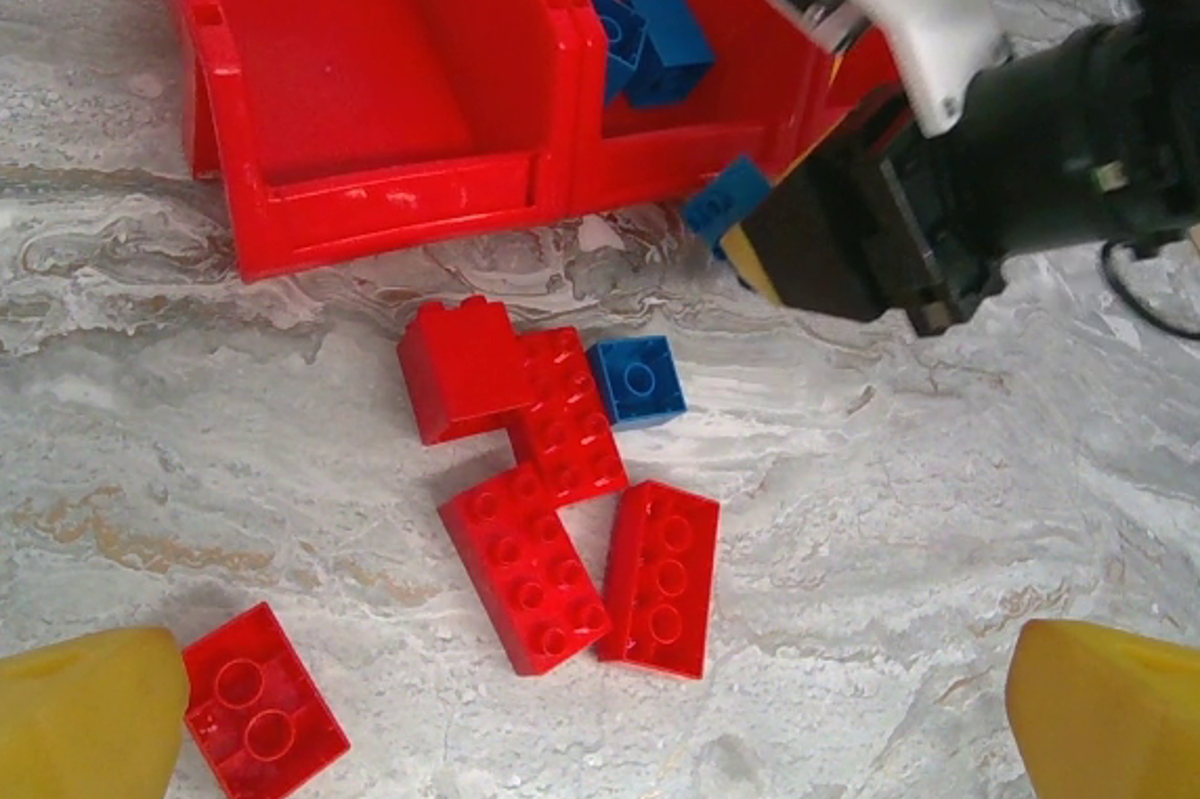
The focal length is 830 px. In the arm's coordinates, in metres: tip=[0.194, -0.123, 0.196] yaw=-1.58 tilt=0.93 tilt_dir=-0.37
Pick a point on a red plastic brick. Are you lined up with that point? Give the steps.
Red plastic brick: at (265, 728)
Going straight down, the gripper lands at: (330, 695)
Gap right in the picture ≈ -0.020 m
Gap up in the picture ≈ -0.008 m
Picture right, in the arm's axes = (cos(yaw), sin(yaw)) = (cos(-1.58), sin(-1.58)) = (-0.009, -1.000)
Picture up, in the arm's axes = (-sin(yaw), cos(yaw)) = (1.000, -0.009)
Move = gap right × picture right + gap up × picture up = -0.020 × (-0.009, -1.000) + (-0.008) × (1.000, -0.009) = (-0.008, 0.020) m
New position = tip + move = (0.194, -0.123) + (-0.008, 0.020) = (0.186, -0.103) m
Length of the move = √((-0.008)² + 0.020²) = 0.022 m
Lined up (within 0.02 m)? 0.022 ≥ 0.02, so no
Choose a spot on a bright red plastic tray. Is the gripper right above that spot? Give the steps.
Bright red plastic tray: at (395, 47)
Going straight down, the gripper lands at: (330, 695)
Gap right in the picture ≈ -0.005 m, ignoring height (the point only appears right of the landing spot because of the viewpoint)
Gap up in the picture ≈ 0.249 m
Picture right, in the arm's axes = (cos(yaw), sin(yaw)) = (cos(-1.58), sin(-1.58)) = (-0.009, -1.000)
Picture up, in the arm's axes = (-sin(yaw), cos(yaw)) = (1.000, -0.009)
Move = gap right × picture right + gap up × picture up = -0.005 × (-0.009, -1.000) + 0.249 × (1.000, -0.009) = (0.249, 0.003) m
New position = tip + move = (0.194, -0.123) + (0.249, 0.003) = (0.443, -0.120) m
Length of the move = √(0.249² + 0.003²) = 0.249 m
Lined up (within 0.02 m)? 0.249 ≥ 0.02, so no
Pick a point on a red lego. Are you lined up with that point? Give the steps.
Red lego: at (531, 579)
Going straight down, the gripper lands at: (330, 695)
Gap right in the picture ≈ 0.058 m
Gap up in the picture ≈ 0.037 m
Picture right, in the arm's axes = (cos(yaw), sin(yaw)) = (cos(-1.58), sin(-1.58)) = (-0.009, -1.000)
Picture up, in the arm's axes = (-sin(yaw), cos(yaw)) = (1.000, -0.009)
Move = gap right × picture right + gap up × picture up = 0.058 × (-0.009, -1.000) + 0.037 × (1.000, -0.009) = (0.036, -0.058) m
New position = tip + move = (0.194, -0.123) + (0.036, -0.058) = (0.230, -0.181) m
Length of the move = √(0.036² + (-0.058)²) = 0.068 m
Lined up (within 0.02 m)? 0.068 ≥ 0.02, so no
